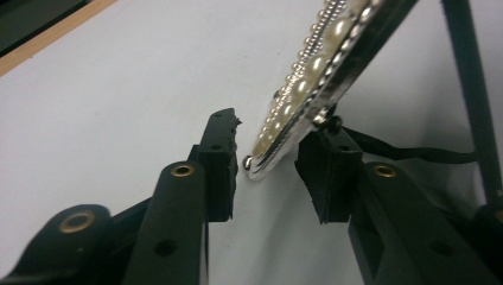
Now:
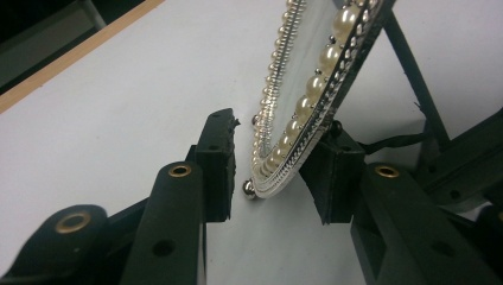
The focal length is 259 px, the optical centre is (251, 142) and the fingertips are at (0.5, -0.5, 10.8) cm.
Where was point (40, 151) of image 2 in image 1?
[33, 128]
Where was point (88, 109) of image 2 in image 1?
[84, 84]
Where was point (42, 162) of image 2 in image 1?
[35, 140]
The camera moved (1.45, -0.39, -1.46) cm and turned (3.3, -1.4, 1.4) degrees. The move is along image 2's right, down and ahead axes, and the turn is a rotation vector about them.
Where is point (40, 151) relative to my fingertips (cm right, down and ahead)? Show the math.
Match in image 1: (33, 128)
Lens distortion: small
Without the rotation = (33, 128) rotated by (-3.3, 1.4, -1.4) degrees = (44, 148)
Parallax in x = 44 - 40 = 4 px, too small to triangulate
Estimated depth ≈ 23.3 cm
Right of the camera ≈ -19.2 cm
Down from the camera ≈ 0.8 cm
From the fingertips = (right, down, depth) - fingertips = (-19.2, 0.8, 23.3) - (0.5, -0.5, 10.8) = (-19.7, 1.3, 12.5) cm
If I closed now, would that point be between the fingertips? no
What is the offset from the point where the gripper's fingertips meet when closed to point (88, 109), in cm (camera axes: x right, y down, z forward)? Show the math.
Match in image 1: (84, 84)
Lens distortion: small
Without the rotation = (84, 84) rotated by (-3.3, 1.4, -1.4) degrees = (93, 104)
Parallax in x = 93 - 88 = 5 px, too small to triangulate
Estimated depth ≈ 26.3 cm
Right of the camera ≈ -16.8 cm
Down from the camera ≈ -3.4 cm
From the fingertips = (right, down, depth) - fingertips = (-16.8, -3.4, 26.3) - (0.5, -0.5, 10.8) = (-17.3, -2.9, 15.5) cm
If I closed now, would that point be between the fingertips? no
